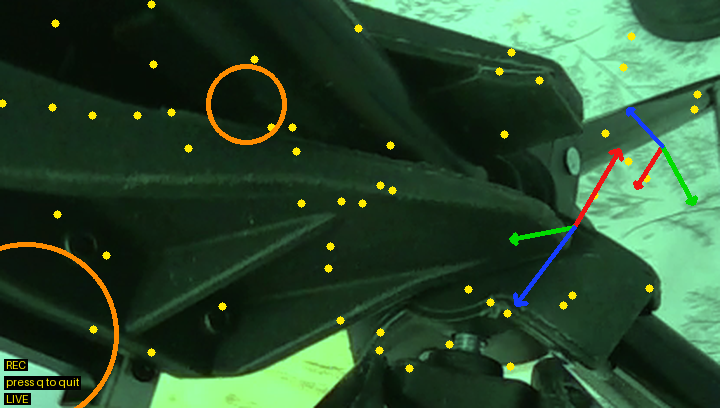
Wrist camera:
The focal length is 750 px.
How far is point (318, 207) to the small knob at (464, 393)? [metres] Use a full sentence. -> The vector from point (318, 207) to the small knob at (464, 393) has a length of 0.042 m.
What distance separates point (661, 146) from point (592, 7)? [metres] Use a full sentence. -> Going straight from point (661, 146) to point (592, 7) covers 0.144 m.
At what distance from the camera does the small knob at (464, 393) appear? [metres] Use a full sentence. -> The depth of the small knob at (464, 393) is 0.128 m.
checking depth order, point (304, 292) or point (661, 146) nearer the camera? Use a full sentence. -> Comparing point (304, 292) with point (661, 146), the nearer to the camera is point (304, 292).
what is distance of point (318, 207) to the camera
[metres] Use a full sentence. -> Along the camera's viewing axis, point (318, 207) is 0.117 m out.
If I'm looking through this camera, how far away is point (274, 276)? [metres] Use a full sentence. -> Measured from the camera, point (274, 276) is 0.139 m away.
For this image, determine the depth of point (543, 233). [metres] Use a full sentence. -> The depth of point (543, 233) is 0.115 m.
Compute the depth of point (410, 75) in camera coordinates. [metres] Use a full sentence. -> The distance between the lens and point (410, 75) is 0.126 m.
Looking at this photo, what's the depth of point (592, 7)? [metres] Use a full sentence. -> Relative to the camera, point (592, 7) sits at a depth of 0.522 m.
